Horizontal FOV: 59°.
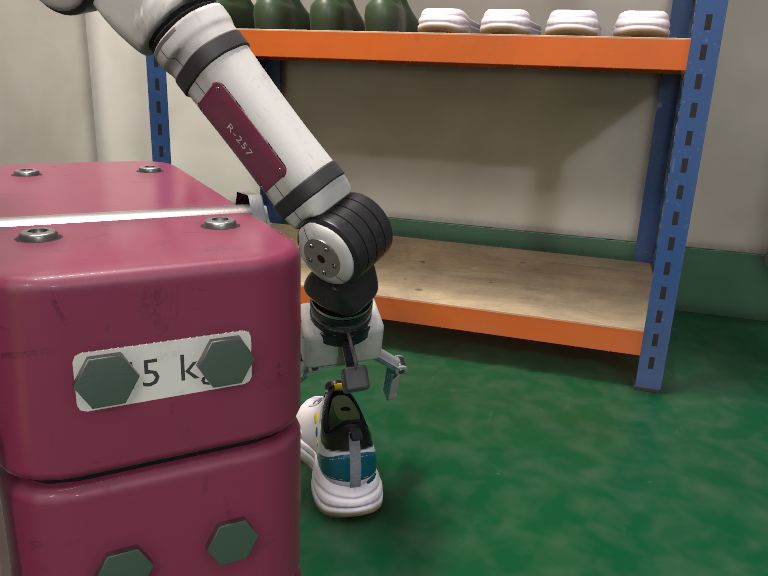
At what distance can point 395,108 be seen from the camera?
154.0 centimetres

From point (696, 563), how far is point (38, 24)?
1668 millimetres

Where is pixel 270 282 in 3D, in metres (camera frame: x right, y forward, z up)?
(-0.043, 0.259, 0.002)

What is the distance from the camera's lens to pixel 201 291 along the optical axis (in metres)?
0.25

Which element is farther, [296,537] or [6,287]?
[296,537]

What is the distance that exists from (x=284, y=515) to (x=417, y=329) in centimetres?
101.5

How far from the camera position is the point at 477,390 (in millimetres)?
1061

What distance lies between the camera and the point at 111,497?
25.3 cm

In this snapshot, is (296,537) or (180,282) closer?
(180,282)

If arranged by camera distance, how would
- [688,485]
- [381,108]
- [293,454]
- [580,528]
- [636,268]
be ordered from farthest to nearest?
[381,108]
[636,268]
[688,485]
[580,528]
[293,454]

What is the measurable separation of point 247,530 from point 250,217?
0.14 metres

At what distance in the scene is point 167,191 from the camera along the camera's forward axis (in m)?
0.38

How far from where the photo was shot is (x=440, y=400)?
3.358ft

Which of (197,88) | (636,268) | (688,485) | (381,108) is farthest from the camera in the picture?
(381,108)

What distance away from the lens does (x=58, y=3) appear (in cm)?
60.2

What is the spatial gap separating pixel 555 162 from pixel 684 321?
424 mm

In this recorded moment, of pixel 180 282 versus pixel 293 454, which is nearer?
pixel 180 282

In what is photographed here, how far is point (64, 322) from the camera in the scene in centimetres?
22.8

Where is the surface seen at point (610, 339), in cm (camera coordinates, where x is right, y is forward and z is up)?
(35.5, 107.4, -8.1)

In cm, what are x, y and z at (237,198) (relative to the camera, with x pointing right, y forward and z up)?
(-7.4, 34.8, 4.5)

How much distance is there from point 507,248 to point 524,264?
0.13 m

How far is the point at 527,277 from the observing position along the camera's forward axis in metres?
1.31

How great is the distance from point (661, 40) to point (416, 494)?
688 millimetres
